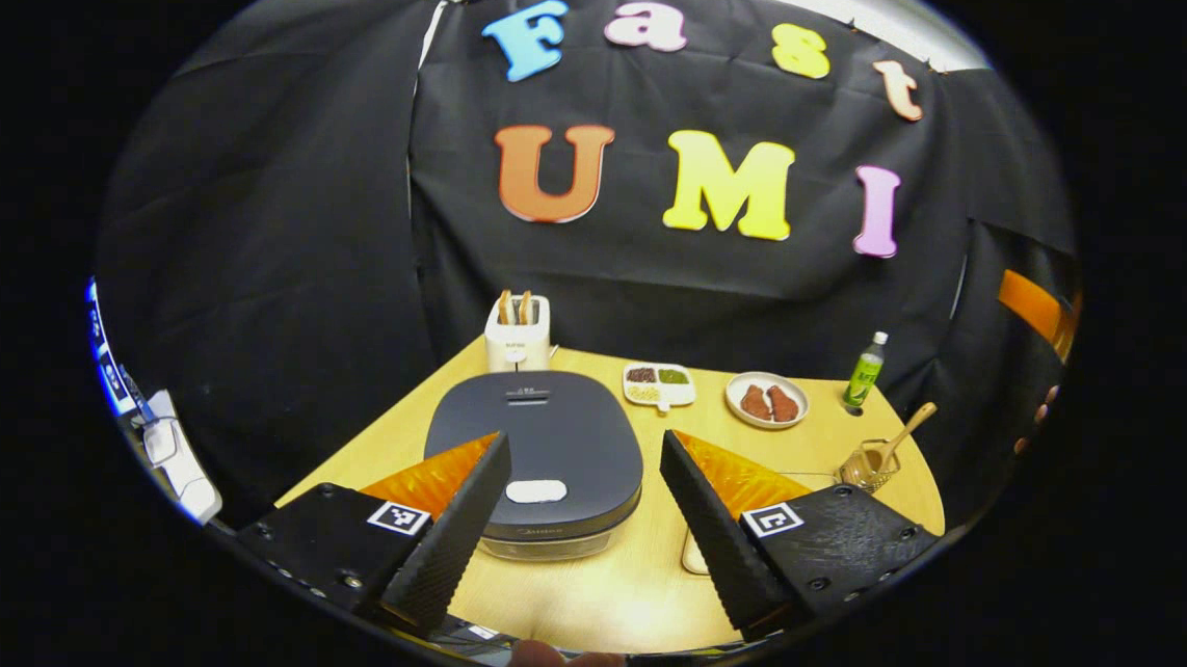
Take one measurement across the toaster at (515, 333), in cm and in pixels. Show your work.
True span ≈ 12.1 cm
Edges: (484, 334), (549, 332)
Span in the image = √((549 - 484)² + (334 - 332)²) = 65 px
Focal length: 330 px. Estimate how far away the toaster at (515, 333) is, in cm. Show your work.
Depth = focal length × true span / span in the image = 330 × 12.1 / 65 = 61.4 cm
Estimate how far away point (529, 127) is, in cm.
79.2
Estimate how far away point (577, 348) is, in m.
0.97
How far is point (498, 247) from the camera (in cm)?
90.4
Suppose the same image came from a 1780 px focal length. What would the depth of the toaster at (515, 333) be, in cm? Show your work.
Depth = focal length × true span / span in the image = 1780 × 12.1 / 65 = 331.4 cm
